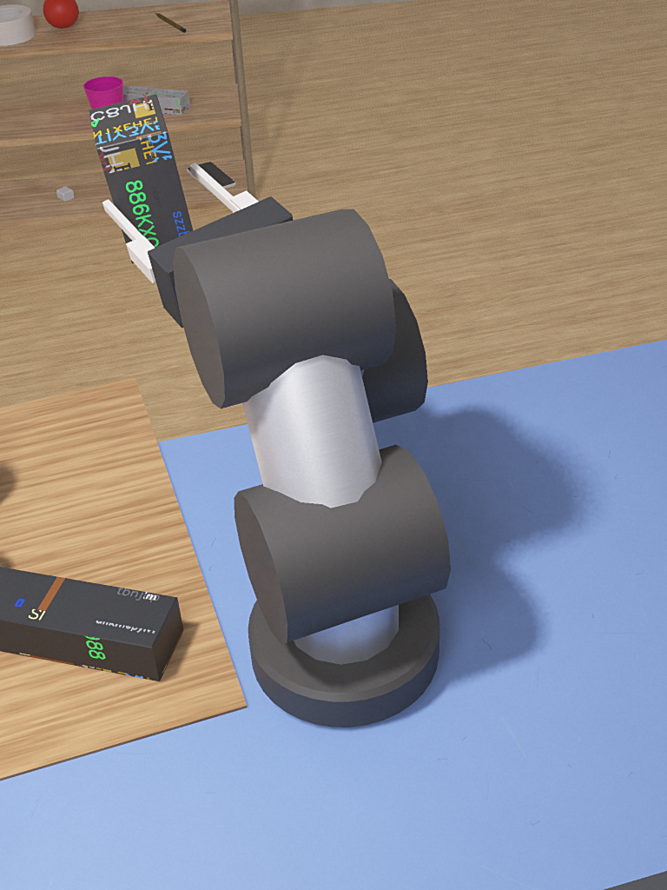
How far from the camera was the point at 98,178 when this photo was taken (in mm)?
2731

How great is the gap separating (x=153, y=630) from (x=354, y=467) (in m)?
0.19

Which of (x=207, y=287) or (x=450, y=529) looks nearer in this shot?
(x=207, y=287)

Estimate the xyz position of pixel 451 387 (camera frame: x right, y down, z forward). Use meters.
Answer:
(0.108, -0.053, 1.022)

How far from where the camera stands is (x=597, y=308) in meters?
2.22

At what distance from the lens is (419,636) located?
0.75 meters

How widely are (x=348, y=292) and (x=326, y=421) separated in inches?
3.08

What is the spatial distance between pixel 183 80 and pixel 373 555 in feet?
9.32

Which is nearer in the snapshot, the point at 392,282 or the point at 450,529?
the point at 392,282

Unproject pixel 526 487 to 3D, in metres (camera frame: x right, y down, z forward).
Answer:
(0.159, 0.035, 0.913)

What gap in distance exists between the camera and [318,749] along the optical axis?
725 mm

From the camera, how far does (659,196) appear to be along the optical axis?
2.57 m

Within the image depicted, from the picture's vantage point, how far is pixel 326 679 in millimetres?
725

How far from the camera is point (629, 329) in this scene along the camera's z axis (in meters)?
2.16

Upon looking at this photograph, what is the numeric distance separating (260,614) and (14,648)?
0.18 metres

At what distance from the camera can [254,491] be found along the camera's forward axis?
2.271ft

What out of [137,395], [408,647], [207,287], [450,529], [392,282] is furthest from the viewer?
[137,395]

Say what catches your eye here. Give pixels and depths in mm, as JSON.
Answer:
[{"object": "box", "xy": [141, 169], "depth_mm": 963}]
